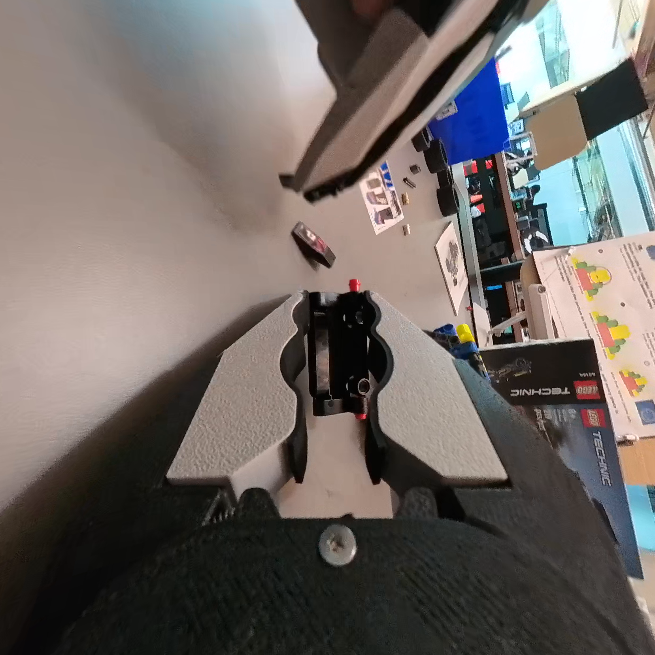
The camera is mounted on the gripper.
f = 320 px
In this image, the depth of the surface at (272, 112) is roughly 16.6 cm.
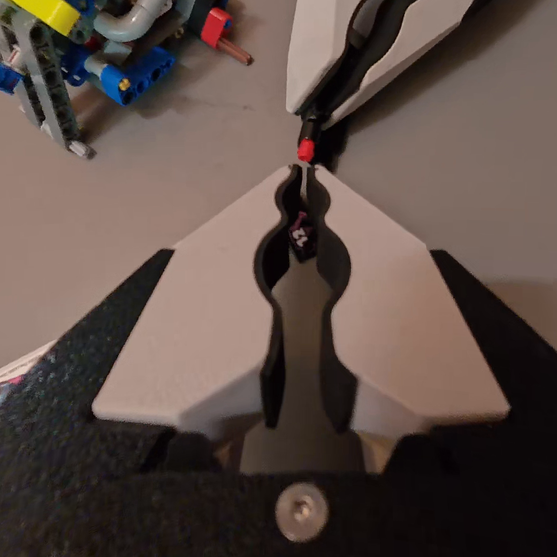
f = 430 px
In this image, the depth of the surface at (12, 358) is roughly 16.4 cm.
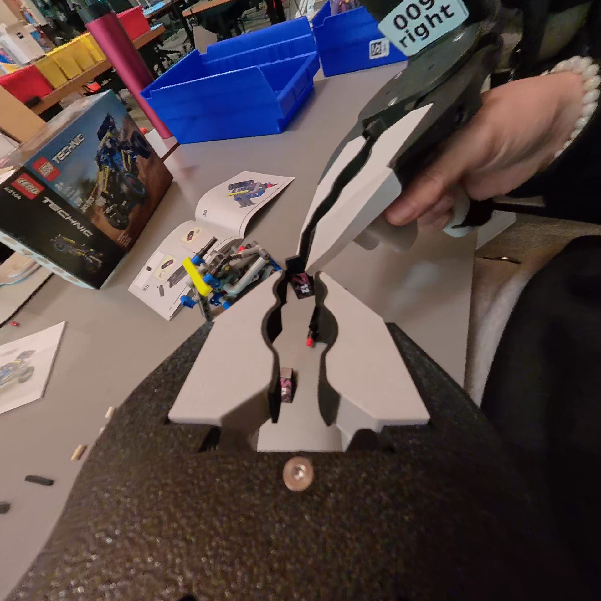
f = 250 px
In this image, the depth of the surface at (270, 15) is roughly 287.7 cm.
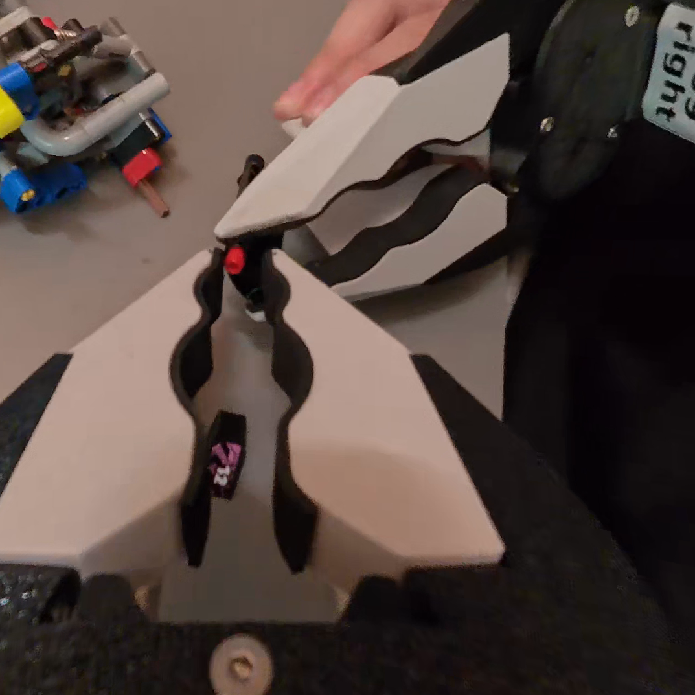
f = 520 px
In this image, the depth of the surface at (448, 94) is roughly 15.6 cm.
